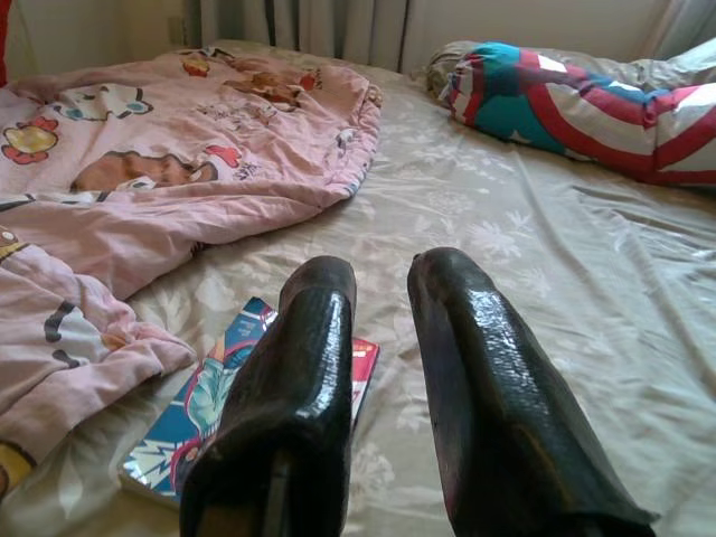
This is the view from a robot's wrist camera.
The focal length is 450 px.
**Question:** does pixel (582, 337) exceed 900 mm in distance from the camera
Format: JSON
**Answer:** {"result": false}

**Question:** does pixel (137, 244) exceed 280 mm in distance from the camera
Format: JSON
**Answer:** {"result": true}

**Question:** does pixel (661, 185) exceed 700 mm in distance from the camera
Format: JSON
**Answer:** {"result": true}

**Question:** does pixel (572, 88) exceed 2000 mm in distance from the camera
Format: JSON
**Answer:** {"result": false}

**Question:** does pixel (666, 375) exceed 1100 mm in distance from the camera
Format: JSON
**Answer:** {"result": false}

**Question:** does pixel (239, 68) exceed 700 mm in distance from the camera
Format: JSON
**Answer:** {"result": true}

